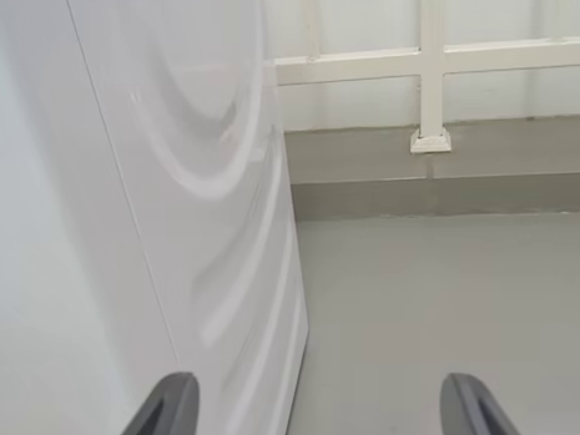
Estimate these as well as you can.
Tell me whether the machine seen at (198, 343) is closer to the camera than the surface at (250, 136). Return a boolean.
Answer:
true
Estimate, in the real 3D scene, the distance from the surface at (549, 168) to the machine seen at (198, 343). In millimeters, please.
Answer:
860
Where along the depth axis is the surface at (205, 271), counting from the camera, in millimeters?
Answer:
439
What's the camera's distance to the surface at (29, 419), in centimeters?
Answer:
34
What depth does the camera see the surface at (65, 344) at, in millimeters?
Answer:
309
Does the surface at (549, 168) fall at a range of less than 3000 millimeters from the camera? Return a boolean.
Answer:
true
